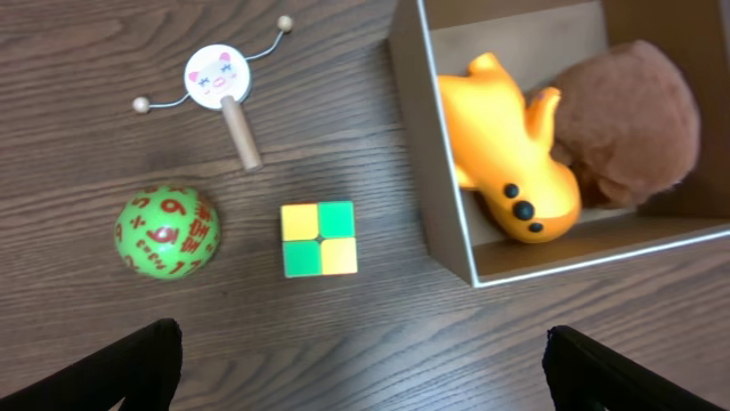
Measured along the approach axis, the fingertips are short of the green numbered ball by 0.131 meters.
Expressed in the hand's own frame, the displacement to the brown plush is 0.164 meters to the right, 0.021 meters up and 0.160 meters forward.
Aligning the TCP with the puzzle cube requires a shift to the left.
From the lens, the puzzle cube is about 0.251 meters away.
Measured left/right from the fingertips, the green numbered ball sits 0.125 meters to the left.
